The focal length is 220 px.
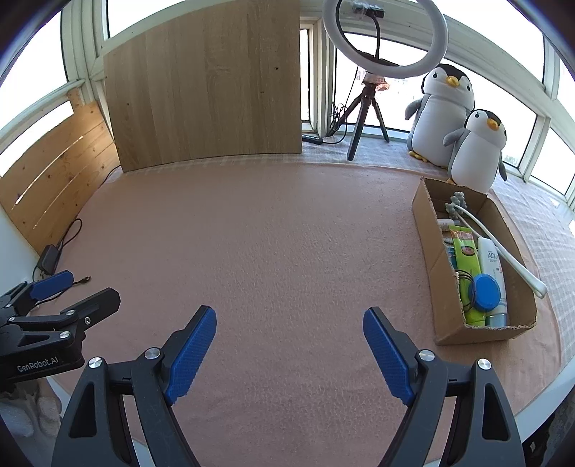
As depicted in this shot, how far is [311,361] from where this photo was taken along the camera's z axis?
0.213 m

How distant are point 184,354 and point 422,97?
26.18 inches

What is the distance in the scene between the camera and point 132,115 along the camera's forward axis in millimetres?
409

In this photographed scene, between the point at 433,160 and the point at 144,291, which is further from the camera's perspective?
the point at 433,160

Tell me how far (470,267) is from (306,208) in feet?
0.877

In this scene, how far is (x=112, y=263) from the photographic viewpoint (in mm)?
304

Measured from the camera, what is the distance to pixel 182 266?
297 mm

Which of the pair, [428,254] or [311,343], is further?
[428,254]

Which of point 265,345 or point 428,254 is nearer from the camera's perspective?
point 265,345

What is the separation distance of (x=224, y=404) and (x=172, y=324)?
119mm

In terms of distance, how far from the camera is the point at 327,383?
196 millimetres

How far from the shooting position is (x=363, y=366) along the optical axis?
0.670ft

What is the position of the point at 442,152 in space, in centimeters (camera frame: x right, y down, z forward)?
(38.4, -24.3, 41.8)

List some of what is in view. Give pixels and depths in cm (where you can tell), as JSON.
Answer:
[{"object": "white bottle", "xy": [491, 260]}, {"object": "long white brush", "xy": [503, 248]}, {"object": "round blue lid", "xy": [486, 294]}, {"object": "cardboard box", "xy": [431, 252], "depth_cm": 25.9}, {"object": "green tube", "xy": [465, 255], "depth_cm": 22.3}, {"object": "ring light", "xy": [385, 36]}]

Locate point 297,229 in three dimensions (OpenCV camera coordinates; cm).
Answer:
(1.2, -3.0, 33.1)

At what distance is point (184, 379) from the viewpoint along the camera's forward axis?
0.068 m

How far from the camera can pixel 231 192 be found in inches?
15.73

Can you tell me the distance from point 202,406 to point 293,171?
42.3 centimetres
